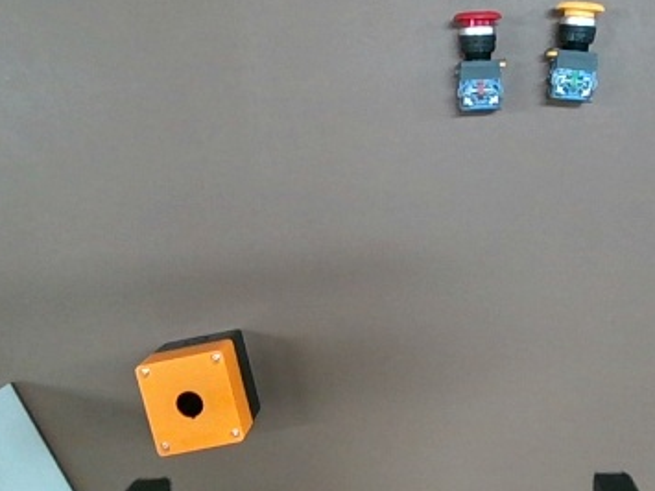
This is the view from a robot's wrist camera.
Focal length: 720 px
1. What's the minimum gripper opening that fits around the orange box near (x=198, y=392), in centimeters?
It measures about 8.8 centimeters.
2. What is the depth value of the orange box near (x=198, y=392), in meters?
The camera is 0.567 meters from the orange box near (x=198, y=392).
